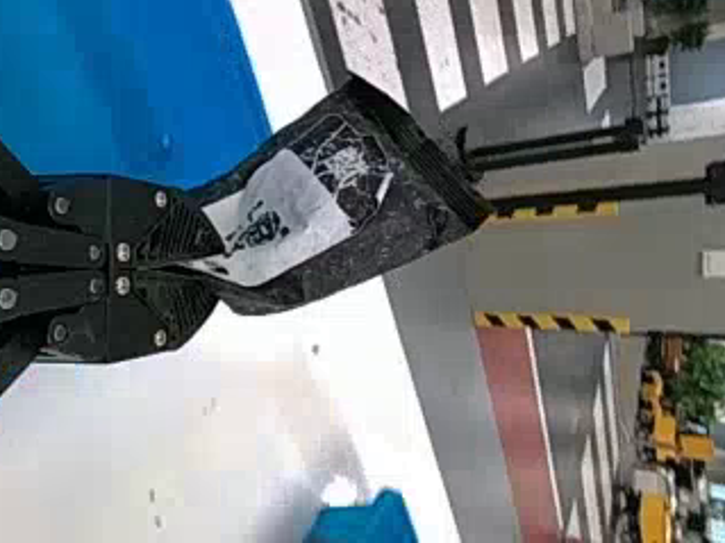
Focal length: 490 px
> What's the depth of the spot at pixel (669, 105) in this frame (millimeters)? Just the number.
10299
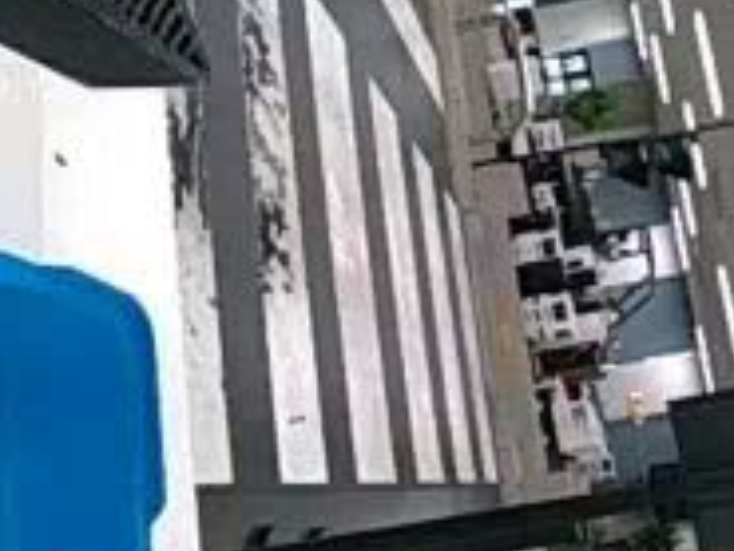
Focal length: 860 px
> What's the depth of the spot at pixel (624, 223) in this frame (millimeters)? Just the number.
7269
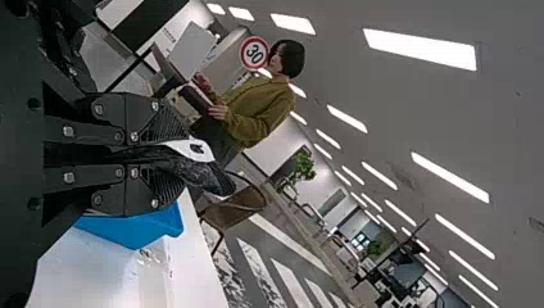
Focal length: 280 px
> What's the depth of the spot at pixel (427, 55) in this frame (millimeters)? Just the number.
2629
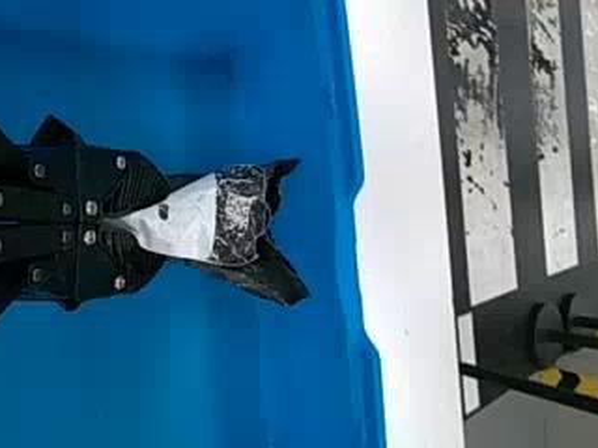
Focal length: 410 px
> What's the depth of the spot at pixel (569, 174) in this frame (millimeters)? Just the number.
2331
